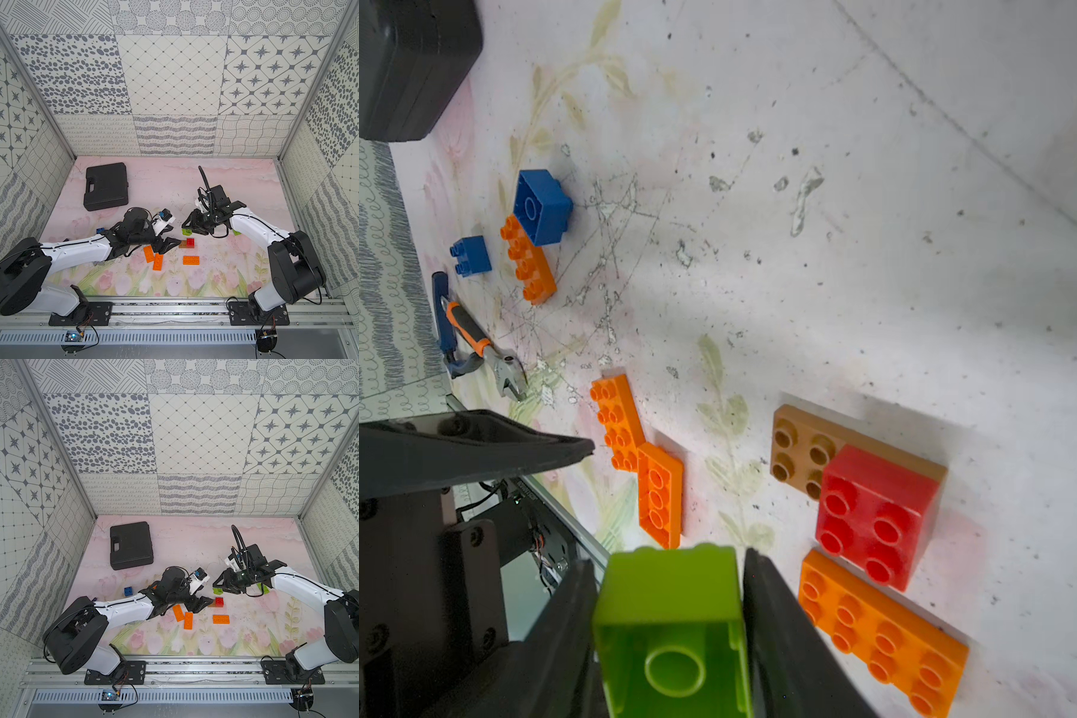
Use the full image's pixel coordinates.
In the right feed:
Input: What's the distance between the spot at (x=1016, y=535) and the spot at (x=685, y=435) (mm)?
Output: 151
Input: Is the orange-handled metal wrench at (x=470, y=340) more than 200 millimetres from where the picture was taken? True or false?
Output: true
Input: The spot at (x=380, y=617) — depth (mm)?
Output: 124
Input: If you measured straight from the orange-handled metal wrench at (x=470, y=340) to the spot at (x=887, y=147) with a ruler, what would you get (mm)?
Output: 443
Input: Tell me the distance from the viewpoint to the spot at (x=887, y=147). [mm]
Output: 134
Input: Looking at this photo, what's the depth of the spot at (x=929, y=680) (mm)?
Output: 167
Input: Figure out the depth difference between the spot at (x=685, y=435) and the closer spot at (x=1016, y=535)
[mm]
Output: 96
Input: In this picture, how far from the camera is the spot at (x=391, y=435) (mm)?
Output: 117
